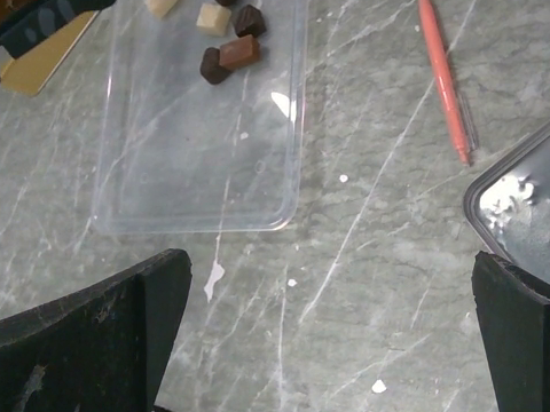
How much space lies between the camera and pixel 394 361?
0.350 m

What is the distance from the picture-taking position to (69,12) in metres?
0.463

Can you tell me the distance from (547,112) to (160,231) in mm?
358

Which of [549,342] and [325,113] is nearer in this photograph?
[549,342]

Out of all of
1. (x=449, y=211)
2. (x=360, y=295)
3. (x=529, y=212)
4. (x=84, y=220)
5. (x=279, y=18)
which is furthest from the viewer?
(x=84, y=220)

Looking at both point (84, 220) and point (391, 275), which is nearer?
point (391, 275)

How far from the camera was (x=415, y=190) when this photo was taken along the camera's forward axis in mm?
359

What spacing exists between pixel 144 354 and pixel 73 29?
58.6 cm

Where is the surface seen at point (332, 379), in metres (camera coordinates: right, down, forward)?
(0.045, 0.132, 0.377)

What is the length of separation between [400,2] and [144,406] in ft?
1.188

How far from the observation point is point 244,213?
0.447 metres

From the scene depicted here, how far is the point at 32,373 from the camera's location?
83 mm

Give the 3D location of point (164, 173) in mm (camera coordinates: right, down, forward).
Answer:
(-107, -32, 511)

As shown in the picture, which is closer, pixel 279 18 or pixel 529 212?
pixel 529 212

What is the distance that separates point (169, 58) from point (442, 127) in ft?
1.009

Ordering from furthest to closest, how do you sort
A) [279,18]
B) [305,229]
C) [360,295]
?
[279,18] → [305,229] → [360,295]

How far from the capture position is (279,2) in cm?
45.9

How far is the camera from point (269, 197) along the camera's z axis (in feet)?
1.423

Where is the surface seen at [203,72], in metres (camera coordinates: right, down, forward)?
(-0.065, -0.125, 0.478)

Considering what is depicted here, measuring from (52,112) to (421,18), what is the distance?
0.464 metres

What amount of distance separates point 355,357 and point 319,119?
0.635 ft

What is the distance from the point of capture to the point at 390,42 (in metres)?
0.388

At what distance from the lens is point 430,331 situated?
0.338m
